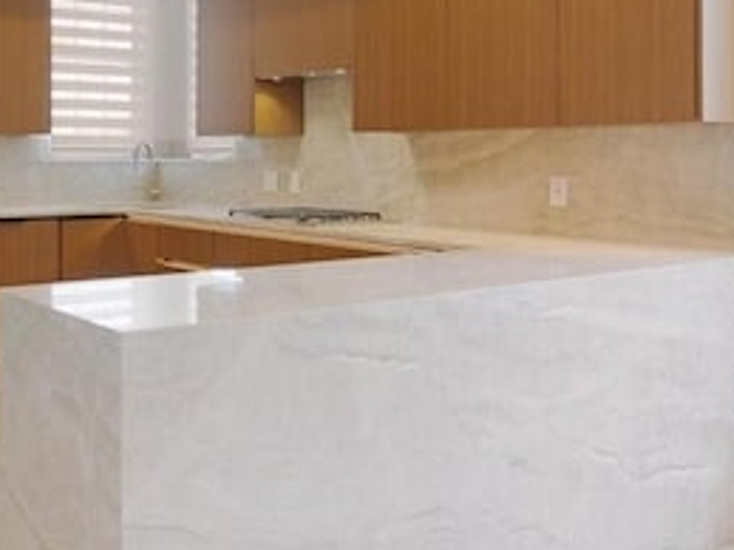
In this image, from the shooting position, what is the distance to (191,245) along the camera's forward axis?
457cm

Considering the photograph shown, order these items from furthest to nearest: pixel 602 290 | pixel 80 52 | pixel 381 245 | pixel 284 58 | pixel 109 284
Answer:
pixel 80 52 → pixel 284 58 → pixel 381 245 → pixel 602 290 → pixel 109 284

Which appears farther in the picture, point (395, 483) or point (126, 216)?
point (126, 216)

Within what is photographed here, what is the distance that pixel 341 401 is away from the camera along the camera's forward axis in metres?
2.08

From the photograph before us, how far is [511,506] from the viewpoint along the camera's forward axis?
2.51 meters

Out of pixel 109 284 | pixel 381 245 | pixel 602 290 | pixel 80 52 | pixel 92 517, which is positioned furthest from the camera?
pixel 80 52

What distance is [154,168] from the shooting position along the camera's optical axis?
6012 millimetres

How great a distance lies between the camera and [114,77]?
228 inches

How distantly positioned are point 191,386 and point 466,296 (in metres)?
0.78

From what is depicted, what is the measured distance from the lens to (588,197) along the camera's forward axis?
3.79 m

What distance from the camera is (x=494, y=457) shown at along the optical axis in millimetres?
2449

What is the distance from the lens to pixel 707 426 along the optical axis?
3.13m

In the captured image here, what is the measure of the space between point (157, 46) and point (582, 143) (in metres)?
3.19

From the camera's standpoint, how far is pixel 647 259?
3050mm

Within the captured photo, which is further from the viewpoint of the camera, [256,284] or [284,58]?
[284,58]

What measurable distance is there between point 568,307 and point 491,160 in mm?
1609

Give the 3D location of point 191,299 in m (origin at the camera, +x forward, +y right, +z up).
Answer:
(2.04, -0.38, -0.05)

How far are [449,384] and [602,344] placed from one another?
60 centimetres

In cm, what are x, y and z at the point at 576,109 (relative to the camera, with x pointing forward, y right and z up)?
(336, 67, 56)

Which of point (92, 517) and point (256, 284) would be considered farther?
point (256, 284)

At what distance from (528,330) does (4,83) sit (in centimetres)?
360

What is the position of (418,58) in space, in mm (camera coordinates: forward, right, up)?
(3844, 191, 865)

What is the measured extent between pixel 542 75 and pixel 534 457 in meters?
1.45
